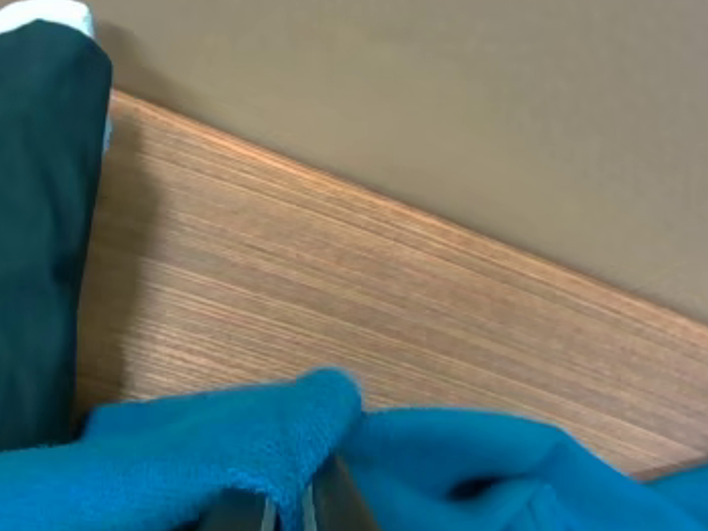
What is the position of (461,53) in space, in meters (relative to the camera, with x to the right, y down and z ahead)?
(0.053, -0.107, 0.332)

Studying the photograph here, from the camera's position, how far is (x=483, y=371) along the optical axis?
0.391 meters

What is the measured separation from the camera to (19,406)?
0.750 ft

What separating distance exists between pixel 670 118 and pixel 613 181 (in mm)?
53

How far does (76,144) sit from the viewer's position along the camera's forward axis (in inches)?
10.57

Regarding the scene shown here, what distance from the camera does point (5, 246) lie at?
0.242 m

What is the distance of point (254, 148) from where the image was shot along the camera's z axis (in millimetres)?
413

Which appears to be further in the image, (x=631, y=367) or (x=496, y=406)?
(x=631, y=367)

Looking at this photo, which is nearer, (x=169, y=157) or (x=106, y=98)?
(x=106, y=98)

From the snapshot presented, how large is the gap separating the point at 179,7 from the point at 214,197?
0.108 m

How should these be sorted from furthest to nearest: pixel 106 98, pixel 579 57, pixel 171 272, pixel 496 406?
pixel 496 406 → pixel 171 272 → pixel 579 57 → pixel 106 98

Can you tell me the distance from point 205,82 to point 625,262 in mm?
291

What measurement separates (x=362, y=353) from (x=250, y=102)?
16.2 cm

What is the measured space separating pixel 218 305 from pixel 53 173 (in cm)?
12.0

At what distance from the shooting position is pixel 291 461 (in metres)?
0.084

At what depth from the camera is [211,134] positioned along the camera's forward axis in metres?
0.407

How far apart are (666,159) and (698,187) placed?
0.029 meters

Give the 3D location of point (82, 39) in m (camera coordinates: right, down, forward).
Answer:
(-0.121, -0.101, 0.279)

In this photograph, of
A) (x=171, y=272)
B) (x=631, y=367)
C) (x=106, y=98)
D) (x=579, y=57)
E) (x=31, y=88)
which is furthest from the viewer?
(x=631, y=367)

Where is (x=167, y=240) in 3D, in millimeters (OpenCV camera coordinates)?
(-104, -14, 359)

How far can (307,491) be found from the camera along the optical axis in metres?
0.079

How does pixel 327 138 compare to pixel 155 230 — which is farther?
pixel 327 138

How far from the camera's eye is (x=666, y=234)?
16.30 inches
